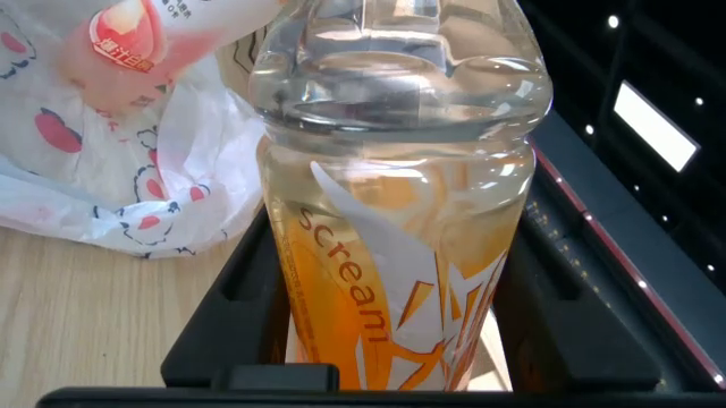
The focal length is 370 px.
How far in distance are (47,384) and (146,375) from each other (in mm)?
43

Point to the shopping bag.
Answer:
[114,194]

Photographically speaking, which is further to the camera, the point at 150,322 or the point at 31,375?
the point at 150,322

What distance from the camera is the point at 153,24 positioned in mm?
226

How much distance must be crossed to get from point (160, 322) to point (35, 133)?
0.120 m

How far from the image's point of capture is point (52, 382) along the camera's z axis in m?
0.145

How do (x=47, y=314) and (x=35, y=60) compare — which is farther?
(x=35, y=60)

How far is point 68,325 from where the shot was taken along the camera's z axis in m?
0.160

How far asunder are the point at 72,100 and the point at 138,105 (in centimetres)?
4.6

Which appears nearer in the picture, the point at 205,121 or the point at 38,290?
the point at 38,290

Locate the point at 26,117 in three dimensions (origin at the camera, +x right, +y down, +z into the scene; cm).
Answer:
(-17.8, -4.8, 19.3)

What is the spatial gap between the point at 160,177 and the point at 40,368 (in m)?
0.134

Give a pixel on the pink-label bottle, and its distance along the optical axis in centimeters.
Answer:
(149, 33), 22.8 centimeters

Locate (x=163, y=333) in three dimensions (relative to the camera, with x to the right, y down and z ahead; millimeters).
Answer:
(-109, 69, 201)

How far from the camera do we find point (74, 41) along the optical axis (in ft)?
0.714

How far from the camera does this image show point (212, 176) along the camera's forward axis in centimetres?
25.4

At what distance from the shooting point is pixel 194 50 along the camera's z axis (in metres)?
0.250

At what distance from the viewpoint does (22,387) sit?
0.136 metres

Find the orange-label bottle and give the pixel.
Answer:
(396,227)

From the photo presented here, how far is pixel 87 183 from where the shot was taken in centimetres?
20.3
